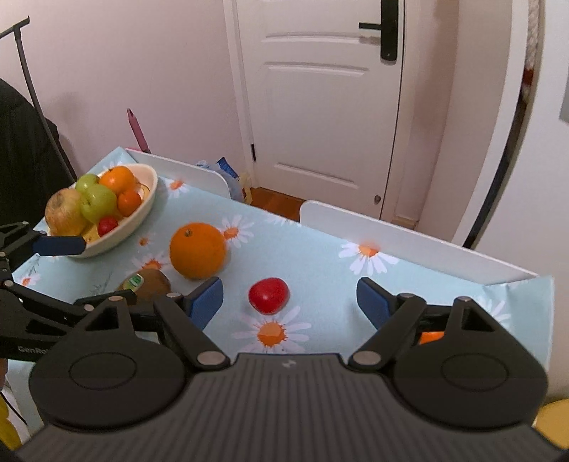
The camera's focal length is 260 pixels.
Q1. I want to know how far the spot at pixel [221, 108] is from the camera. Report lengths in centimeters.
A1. Roughly 125 centimeters.

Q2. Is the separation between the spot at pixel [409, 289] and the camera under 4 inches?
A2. No.

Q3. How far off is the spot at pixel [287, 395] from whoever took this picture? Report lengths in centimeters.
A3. Roughly 5 centimeters.

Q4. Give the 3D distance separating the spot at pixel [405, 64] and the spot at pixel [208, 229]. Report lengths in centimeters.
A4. Roughly 96 centimeters.

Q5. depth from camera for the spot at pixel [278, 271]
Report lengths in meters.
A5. Roughly 0.26 meters.

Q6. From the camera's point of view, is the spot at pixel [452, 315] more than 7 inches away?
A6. No.

